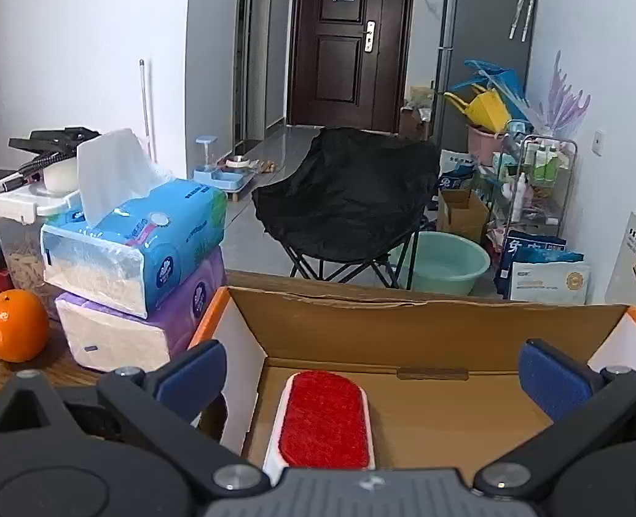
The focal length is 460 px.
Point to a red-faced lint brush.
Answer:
[324,420]

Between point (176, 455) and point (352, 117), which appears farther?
point (352, 117)

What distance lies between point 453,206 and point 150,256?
2.057 metres

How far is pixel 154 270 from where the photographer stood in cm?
29.0

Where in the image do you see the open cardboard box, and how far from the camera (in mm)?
(426, 331), 328 mm

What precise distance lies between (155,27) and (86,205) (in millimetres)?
2431

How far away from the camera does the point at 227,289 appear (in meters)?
0.325

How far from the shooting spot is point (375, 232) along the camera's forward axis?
4.596 feet

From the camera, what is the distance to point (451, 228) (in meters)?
2.017

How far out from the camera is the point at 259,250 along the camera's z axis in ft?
7.104

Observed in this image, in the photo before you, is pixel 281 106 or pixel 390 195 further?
pixel 281 106

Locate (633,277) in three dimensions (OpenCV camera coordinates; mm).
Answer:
(907, 69, 1108)

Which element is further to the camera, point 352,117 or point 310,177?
point 352,117

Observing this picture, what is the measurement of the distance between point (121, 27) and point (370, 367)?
8.663ft

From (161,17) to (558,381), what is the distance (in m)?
2.658

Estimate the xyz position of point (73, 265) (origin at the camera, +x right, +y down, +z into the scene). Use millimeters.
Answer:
(-174, 7, 294)

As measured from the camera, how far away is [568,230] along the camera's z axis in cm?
168.4

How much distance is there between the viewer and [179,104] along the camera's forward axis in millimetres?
2413

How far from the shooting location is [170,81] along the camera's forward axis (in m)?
2.360
